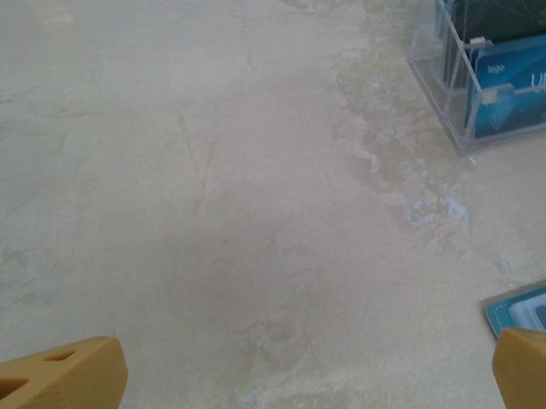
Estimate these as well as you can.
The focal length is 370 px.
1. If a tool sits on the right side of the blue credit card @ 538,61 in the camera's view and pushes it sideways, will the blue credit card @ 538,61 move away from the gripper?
No
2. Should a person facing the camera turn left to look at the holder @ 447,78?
Yes
